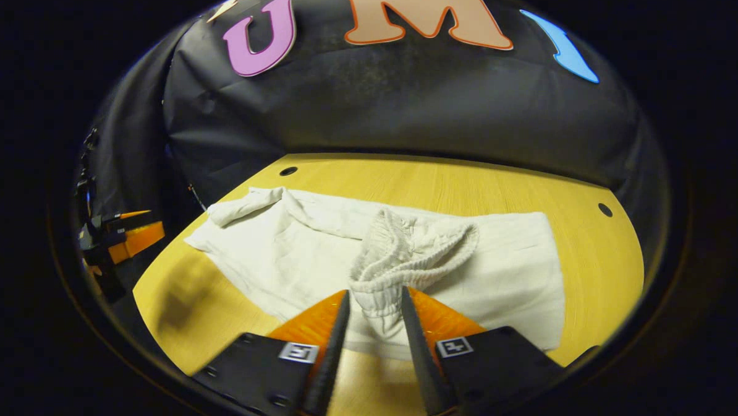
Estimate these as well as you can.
[request] Tell me the depth offset from the point at 388,135 to the point at 274,155. Tell me briefly.
[reply] Looks like 151mm.
[request] What is the distance between the camera and the point at 260,212? Answer in a sentence.
[reply] That's 374mm.
[request] Of the point at 520,150 and the point at 272,129, which lies nearer to the camera? Answer in a sentence.
[reply] The nearer one is the point at 520,150.
[request] distance from camera to the point at 298,135? Tell me briefly.
[reply] Roughly 541mm from the viewpoint.
